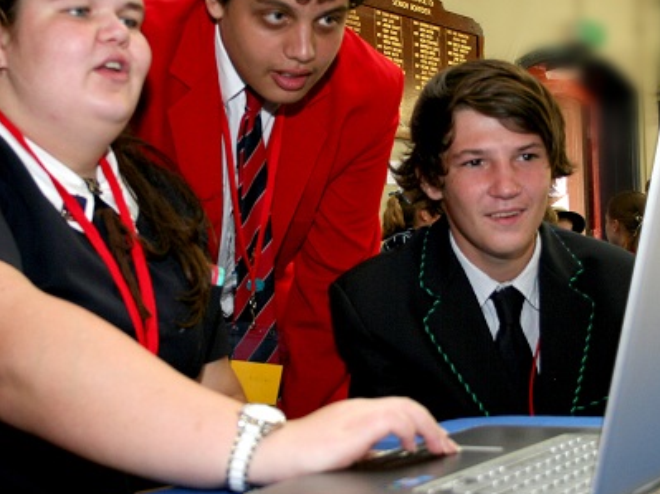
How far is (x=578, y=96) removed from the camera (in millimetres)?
1716

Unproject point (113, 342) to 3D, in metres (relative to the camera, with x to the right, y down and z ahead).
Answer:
(-0.17, 0.07, 0.78)

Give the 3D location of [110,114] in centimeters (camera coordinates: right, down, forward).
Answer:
(-24, -15, 112)

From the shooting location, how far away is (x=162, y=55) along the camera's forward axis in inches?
67.7

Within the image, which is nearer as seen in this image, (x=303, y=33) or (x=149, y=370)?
(x=149, y=370)

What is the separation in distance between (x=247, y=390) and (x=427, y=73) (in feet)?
10.8

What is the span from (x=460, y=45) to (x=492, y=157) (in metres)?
3.11

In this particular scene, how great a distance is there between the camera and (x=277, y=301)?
83.8 inches

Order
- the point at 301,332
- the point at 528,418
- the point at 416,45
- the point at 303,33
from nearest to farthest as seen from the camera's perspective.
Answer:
the point at 528,418
the point at 303,33
the point at 301,332
the point at 416,45

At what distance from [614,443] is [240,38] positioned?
3.96 ft

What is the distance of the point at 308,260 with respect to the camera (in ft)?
6.89

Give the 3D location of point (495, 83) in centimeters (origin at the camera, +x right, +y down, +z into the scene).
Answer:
(28, -27, 168)

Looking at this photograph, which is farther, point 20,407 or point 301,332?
point 301,332

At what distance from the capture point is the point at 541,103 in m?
1.69

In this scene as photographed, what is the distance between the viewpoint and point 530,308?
5.24ft

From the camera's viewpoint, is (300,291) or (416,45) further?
(416,45)

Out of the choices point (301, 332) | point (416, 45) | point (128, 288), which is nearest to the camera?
point (128, 288)

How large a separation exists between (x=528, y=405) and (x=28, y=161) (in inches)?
31.9

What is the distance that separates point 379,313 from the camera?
5.13ft

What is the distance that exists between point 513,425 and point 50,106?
0.60 metres

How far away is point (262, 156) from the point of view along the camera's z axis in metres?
1.81

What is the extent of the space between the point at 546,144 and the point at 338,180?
0.47 m

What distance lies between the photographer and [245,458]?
76 cm
